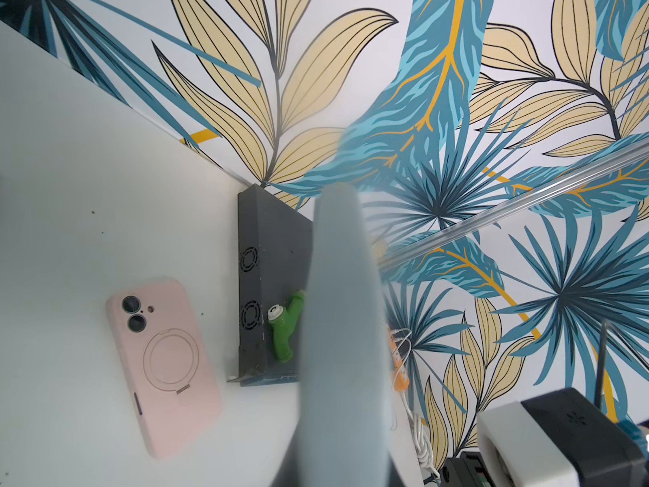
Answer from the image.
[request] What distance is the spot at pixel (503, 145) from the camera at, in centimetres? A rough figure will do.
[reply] 59 cm
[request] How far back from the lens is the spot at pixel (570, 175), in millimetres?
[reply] 701 mm
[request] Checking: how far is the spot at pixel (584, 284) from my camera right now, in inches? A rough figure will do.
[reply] 25 in
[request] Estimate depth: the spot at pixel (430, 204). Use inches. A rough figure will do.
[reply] 29 in
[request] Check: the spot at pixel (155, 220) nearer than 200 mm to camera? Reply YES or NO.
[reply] NO
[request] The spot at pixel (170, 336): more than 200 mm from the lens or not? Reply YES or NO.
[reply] YES
